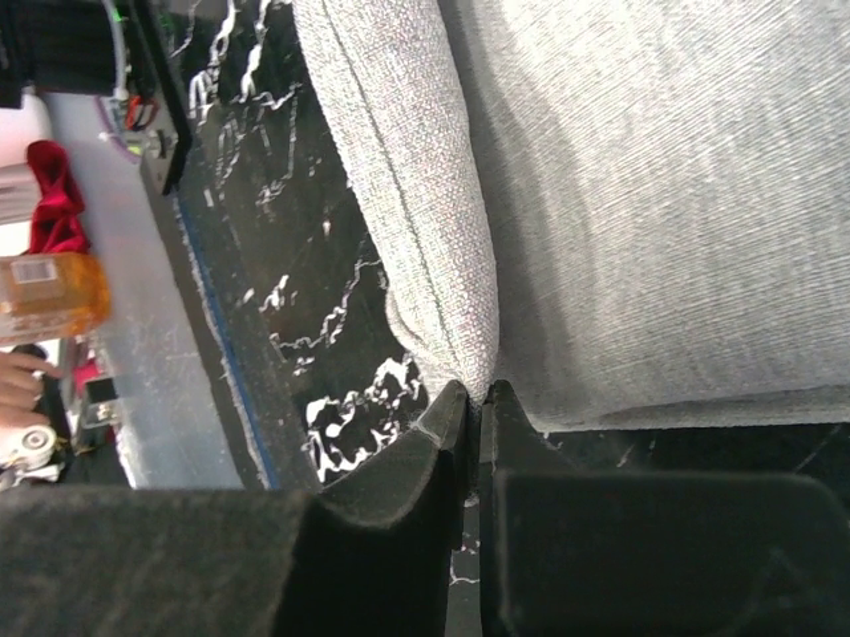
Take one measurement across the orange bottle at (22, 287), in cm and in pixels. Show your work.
Real size ≈ 8.8 cm
Edge pixels: (20, 257), (27, 341)
Size in the image = √((27 - 20)² + (341 - 257)²) = 84 px
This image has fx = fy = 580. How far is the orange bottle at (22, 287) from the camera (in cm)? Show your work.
Depth = focal length · real size / size in the image = 580 · 8.8 / 84 = 60.8 cm
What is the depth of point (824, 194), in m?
0.109
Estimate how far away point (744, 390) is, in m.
0.126
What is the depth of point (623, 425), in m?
0.155
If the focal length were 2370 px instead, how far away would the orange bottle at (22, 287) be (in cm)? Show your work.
Depth = focal length · real size / size in the image = 2370 · 8.8 / 84 = 248.3 cm
